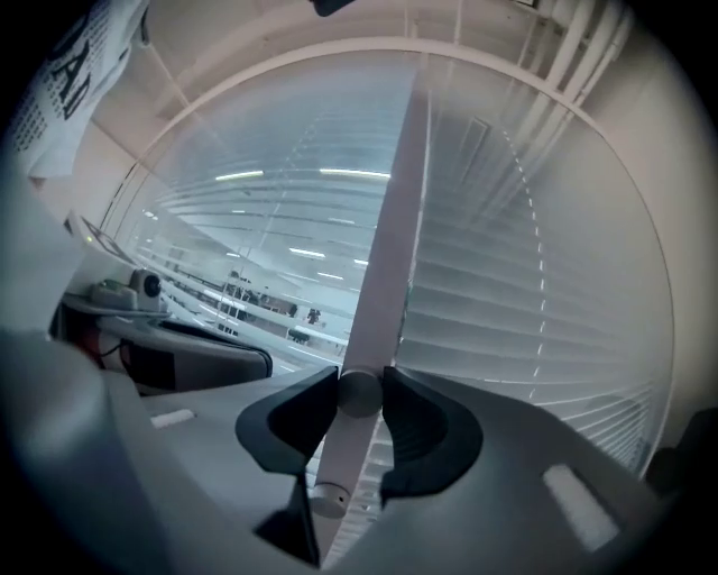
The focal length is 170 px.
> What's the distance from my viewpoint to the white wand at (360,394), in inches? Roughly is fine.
Close to 4 in.
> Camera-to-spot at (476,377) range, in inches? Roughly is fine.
Roughly 5 in from the viewpoint.
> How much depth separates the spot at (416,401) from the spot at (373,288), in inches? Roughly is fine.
Looks like 2 in.
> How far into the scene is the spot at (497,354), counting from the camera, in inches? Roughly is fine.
5 in or so.
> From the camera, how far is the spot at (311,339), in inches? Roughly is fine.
Estimated at 6 in.
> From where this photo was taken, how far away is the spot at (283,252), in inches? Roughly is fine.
7 in.
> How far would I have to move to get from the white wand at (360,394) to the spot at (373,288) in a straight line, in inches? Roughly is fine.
Roughly 3 in in a straight line.
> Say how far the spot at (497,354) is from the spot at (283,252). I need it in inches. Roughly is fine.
Straight line: 10 in.
